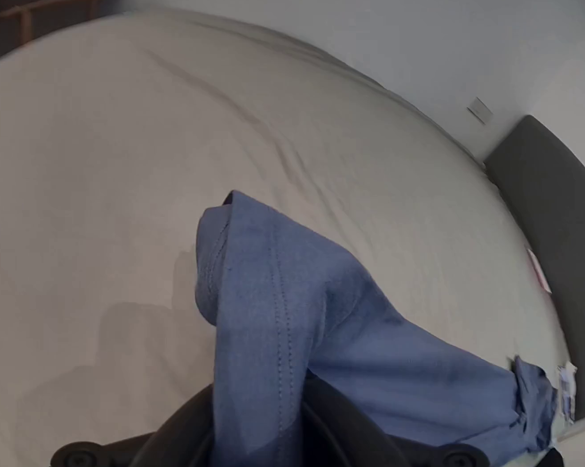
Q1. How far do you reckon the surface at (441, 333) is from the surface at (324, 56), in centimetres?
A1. 117.8 cm

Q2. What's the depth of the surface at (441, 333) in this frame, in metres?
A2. 0.263 m

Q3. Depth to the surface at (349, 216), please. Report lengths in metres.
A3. 0.309 m

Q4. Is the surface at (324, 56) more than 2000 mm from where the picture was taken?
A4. no

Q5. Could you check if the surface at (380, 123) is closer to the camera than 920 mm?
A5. yes

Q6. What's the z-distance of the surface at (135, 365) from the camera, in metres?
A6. 0.129 m

